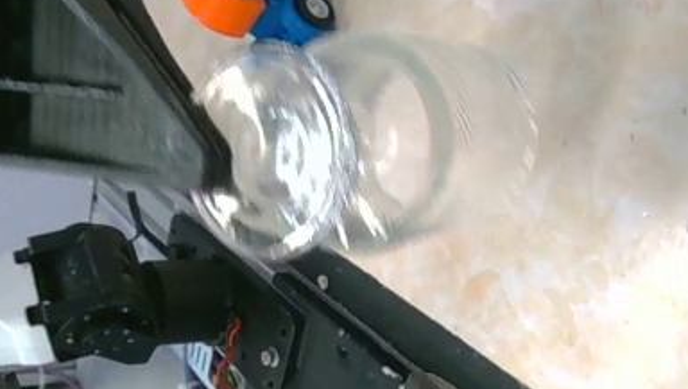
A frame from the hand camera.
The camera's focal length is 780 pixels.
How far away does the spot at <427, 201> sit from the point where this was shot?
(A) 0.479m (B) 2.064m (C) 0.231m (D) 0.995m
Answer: C
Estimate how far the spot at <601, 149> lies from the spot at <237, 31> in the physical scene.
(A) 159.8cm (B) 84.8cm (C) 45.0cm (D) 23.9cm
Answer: D
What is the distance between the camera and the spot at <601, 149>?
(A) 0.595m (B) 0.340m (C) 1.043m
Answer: B
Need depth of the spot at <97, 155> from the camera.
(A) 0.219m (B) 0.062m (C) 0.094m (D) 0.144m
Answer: A
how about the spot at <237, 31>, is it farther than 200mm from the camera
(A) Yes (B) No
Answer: A
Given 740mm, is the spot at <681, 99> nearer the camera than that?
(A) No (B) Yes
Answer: B
